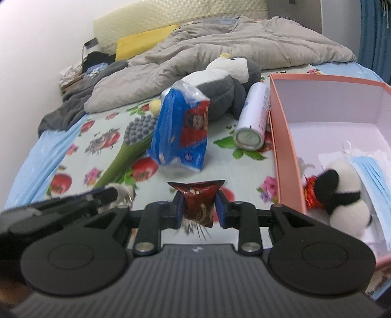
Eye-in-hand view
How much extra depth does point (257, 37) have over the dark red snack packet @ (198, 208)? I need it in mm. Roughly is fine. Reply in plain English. Looks like 470 mm.
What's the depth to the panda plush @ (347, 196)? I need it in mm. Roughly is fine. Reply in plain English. Looks like 158 mm.
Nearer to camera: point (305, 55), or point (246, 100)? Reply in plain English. Point (246, 100) is closer to the camera.
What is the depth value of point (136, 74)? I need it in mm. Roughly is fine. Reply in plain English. Roughly 669 mm from the viewpoint.
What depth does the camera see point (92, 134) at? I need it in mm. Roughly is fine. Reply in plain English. The depth is 516 mm.
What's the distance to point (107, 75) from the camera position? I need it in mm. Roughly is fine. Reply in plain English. 852 mm or so.
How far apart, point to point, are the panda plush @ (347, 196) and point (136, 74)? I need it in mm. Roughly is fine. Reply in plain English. About 765 mm apart.
